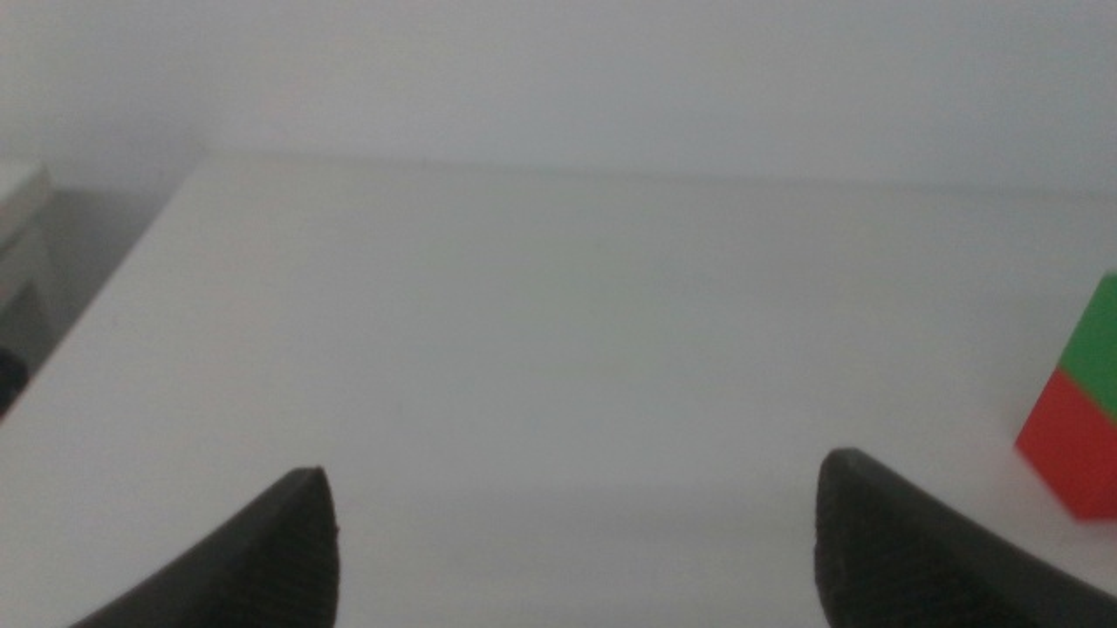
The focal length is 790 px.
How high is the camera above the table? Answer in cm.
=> The camera is at 25.6 centimetres.
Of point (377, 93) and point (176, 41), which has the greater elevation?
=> It's point (176, 41).
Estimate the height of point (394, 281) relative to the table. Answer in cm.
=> It's 0.0 centimetres up.
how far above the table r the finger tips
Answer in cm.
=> The drop is 16.6 centimetres.
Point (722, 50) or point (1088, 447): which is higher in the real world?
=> Point (722, 50) is higher.
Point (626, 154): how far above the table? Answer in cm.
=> Its height is 2.3 centimetres.
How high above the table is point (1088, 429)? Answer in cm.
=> Its height is 4.2 centimetres.
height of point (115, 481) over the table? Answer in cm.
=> It's 0.0 centimetres up.
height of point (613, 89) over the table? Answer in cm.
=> Its height is 7.5 centimetres.
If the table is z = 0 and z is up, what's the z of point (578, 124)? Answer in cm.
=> Its height is 4.6 centimetres.
